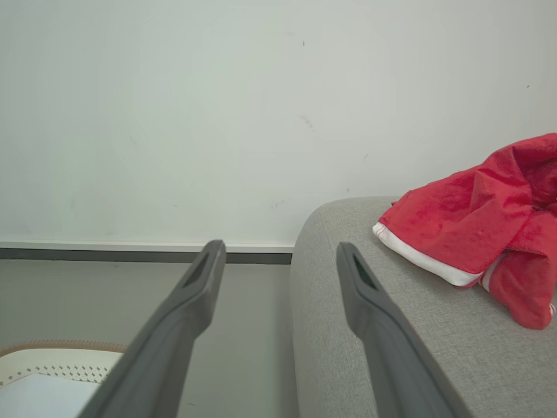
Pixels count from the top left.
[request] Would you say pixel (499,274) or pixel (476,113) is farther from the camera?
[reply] Pixel (476,113)
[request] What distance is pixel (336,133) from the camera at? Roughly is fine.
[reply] ~71 cm
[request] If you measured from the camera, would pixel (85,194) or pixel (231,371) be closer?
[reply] Pixel (231,371)
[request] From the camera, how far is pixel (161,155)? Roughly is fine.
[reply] ~73 cm
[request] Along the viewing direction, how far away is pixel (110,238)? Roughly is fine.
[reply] ~84 cm
